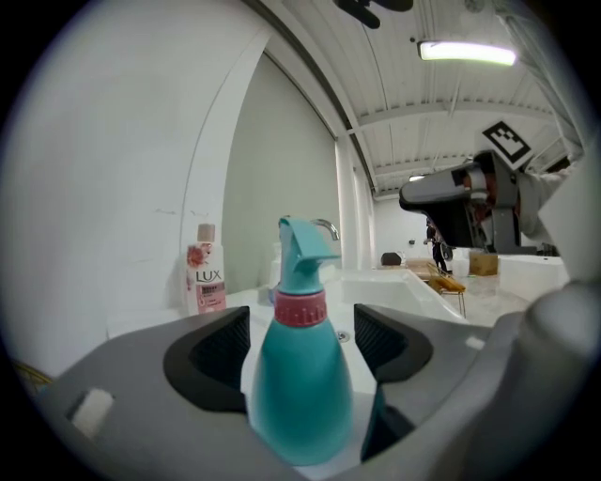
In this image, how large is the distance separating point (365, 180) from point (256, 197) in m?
3.058

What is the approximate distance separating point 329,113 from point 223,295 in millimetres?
2056

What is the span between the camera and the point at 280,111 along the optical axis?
2.605 feet

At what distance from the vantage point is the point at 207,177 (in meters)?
0.289

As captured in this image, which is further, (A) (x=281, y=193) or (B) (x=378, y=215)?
(B) (x=378, y=215)

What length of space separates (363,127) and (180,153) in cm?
235.4

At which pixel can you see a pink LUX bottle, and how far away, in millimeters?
[205,277], 211 millimeters

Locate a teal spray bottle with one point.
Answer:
(300,377)

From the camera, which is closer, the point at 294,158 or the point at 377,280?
the point at 377,280

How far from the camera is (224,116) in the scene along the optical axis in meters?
0.312

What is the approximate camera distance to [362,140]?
1931mm

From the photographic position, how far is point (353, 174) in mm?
1787

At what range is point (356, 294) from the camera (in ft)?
2.150

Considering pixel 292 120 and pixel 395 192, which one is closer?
pixel 292 120

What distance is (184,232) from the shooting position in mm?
248

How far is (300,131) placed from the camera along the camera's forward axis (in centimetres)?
100.5

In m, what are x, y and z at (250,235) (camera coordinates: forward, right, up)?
(0.593, -0.225, 0.020)

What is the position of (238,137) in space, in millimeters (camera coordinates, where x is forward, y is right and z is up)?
(529, -291, 465)

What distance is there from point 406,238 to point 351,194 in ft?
10.437
